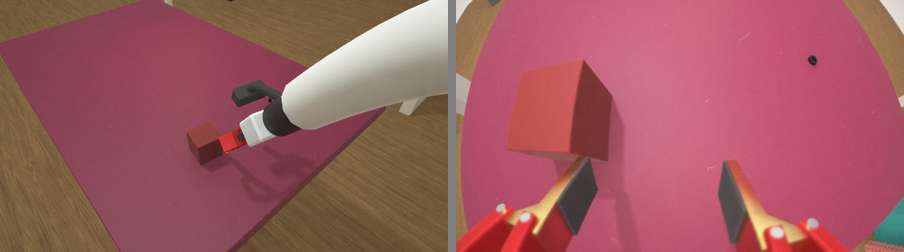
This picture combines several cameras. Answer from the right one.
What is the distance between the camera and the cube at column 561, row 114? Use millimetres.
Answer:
about 83 millimetres
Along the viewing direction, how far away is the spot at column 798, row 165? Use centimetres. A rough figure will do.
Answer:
about 13 centimetres
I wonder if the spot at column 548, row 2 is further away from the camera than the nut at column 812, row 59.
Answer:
yes
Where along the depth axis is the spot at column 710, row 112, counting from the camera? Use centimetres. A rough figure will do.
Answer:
about 14 centimetres
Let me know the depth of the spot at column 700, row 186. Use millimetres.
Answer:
about 124 millimetres
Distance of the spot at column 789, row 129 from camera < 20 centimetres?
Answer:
yes
